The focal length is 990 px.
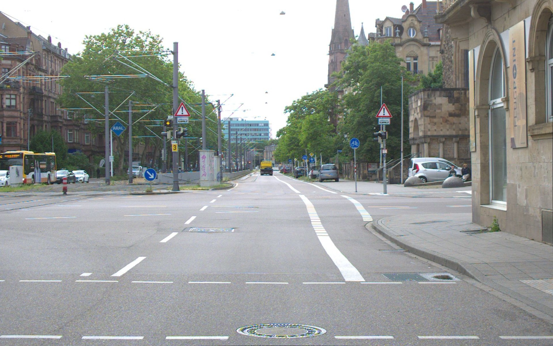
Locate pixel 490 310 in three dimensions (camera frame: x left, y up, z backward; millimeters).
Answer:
(-2187, -1420, -9994)

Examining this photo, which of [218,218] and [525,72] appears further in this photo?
[218,218]

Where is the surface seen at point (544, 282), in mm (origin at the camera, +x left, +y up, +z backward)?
(-3319, -1378, -12130)

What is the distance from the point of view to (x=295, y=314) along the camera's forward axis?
380 inches

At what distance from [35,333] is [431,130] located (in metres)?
65.2

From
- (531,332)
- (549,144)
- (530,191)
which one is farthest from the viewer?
(530,191)

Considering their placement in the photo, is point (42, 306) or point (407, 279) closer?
point (42, 306)

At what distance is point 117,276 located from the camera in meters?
12.9

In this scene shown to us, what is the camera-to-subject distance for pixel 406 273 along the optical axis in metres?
13.5

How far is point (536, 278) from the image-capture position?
490 inches

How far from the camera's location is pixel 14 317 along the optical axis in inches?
365

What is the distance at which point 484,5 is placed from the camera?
19725 millimetres

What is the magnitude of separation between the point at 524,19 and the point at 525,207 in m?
3.39

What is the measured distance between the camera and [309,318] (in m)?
9.41

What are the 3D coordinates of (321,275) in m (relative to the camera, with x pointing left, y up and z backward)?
(-0.63, -1.42, -13.34)

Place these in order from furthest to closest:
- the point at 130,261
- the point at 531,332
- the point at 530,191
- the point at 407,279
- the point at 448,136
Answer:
the point at 448,136
the point at 530,191
the point at 130,261
the point at 407,279
the point at 531,332

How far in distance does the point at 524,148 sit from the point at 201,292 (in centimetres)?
870

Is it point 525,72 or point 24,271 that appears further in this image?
point 525,72

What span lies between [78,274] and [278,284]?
289 cm

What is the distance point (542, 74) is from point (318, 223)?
982 cm

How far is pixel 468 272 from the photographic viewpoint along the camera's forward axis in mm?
13417

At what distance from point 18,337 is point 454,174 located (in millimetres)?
57336

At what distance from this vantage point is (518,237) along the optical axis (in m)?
17.9
